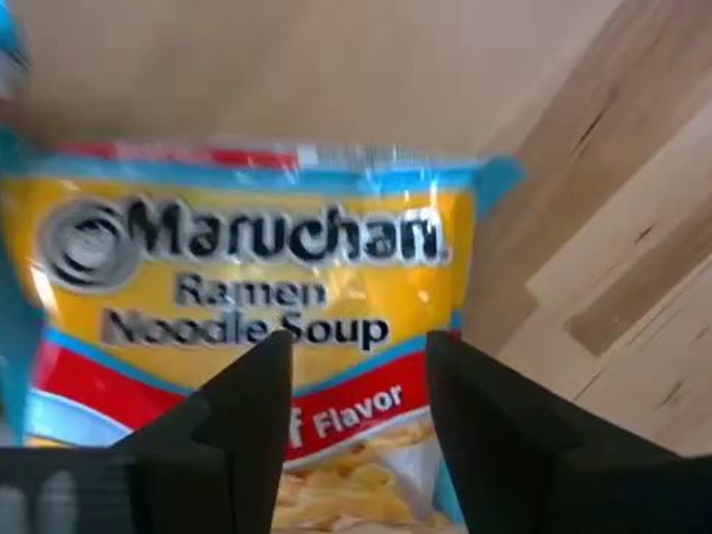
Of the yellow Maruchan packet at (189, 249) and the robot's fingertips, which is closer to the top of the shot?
the yellow Maruchan packet at (189, 249)
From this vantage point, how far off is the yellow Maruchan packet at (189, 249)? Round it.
0.12 m
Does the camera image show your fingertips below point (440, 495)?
no
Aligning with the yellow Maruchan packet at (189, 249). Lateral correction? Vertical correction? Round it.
left by 0.04 m; up by 0.02 m
